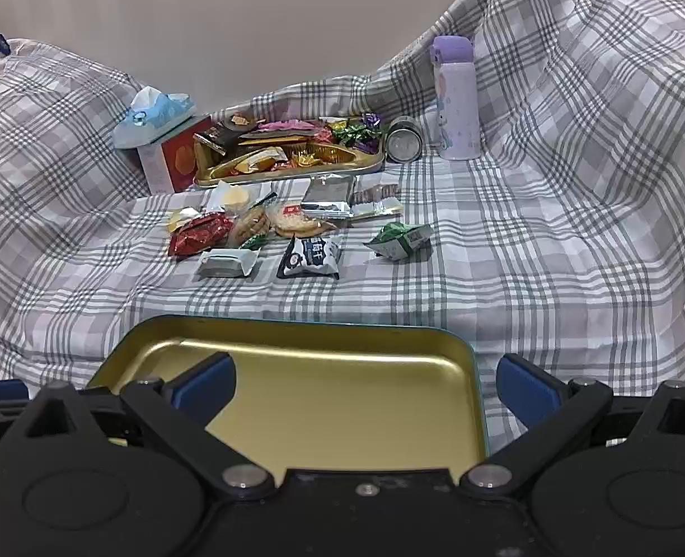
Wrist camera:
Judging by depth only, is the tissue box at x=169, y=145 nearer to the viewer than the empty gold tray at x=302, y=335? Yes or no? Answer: No.
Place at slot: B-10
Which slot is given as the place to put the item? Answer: B-10
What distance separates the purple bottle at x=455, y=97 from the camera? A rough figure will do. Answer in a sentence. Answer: From the viewpoint of this photo, the purple bottle at x=455, y=97 is 0.56 m away.
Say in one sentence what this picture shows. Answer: A black gripper with blue pads is in front of an empty gold tray, with wrapped snacks, a second tray, a tissue pack and a bottle behind it.
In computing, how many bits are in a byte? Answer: Eight bits
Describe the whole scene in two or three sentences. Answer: Several small wrapped snacks lie in a loose group on a plaid cloth, between an empty gold tray in front and a filled gold tray behind. A blue tissue pack sits on a red and white box at the left, and a pale purple bottle stands at the right. Black gripper parts with blue pads cover the bottom of the view.
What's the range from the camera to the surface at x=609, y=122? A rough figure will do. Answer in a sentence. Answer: Looking through the camera, the surface at x=609, y=122 is about 0.34 m away.
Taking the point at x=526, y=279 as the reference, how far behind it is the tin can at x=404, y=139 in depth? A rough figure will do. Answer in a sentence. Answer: The additional distance from the camera to the tin can at x=404, y=139, beyond the point at x=526, y=279, is 0.25 m.
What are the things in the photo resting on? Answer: A checked cloth
